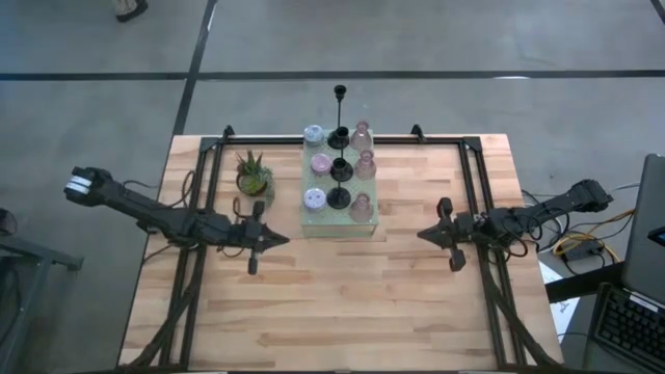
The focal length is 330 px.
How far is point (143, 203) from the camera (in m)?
0.764
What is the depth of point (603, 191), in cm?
86.9
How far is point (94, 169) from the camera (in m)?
0.773
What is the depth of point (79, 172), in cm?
76.3
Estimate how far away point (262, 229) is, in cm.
83.9
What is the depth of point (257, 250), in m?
0.818
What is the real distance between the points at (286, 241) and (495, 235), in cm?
51.6
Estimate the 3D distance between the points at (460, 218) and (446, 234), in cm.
5.9
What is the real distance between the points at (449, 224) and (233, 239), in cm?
54.4
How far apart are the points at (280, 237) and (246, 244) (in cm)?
8.7
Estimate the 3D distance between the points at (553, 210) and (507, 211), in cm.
15.8
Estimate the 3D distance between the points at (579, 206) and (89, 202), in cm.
117.9
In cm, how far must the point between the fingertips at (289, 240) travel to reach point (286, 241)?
1.2
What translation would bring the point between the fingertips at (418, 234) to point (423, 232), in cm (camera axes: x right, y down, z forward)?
1.2, -0.6, -0.5
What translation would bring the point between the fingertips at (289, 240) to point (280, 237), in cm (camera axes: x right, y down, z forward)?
-2.2, -1.0, -1.2
